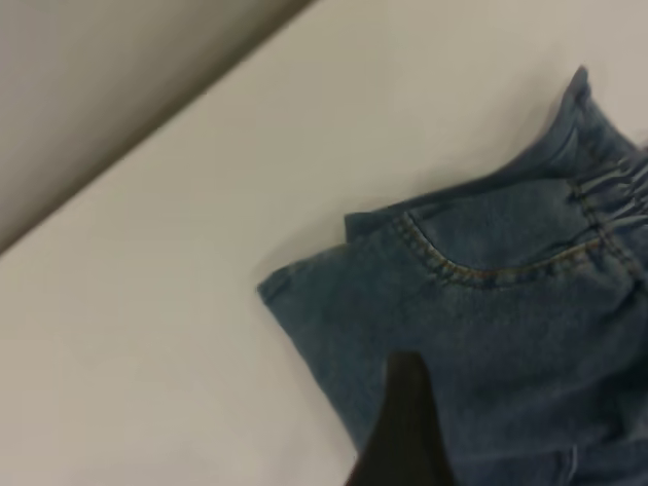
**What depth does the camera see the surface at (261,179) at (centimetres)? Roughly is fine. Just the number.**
45

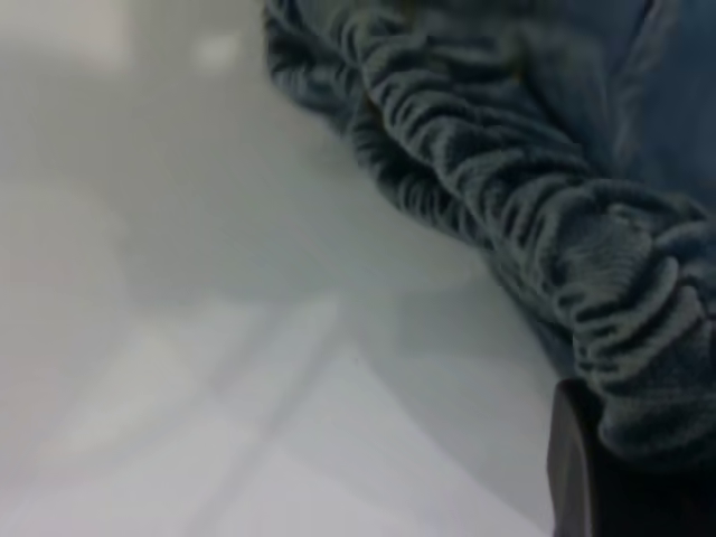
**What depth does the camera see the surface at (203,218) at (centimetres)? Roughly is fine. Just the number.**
28

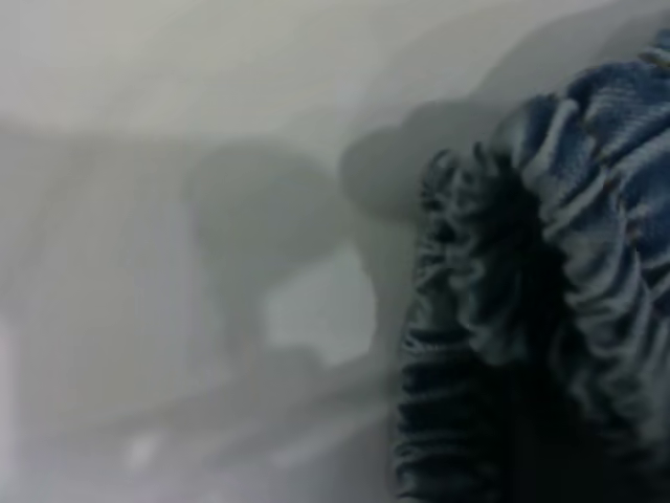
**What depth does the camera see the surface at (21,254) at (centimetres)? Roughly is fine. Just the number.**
19

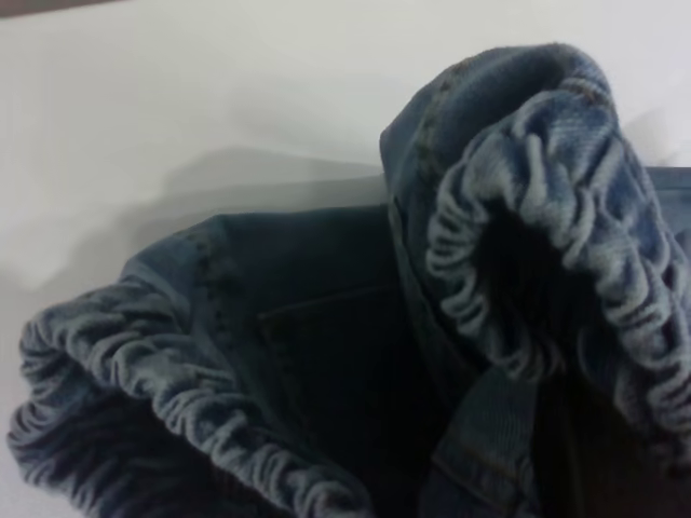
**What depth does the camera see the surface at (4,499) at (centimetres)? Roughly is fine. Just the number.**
26

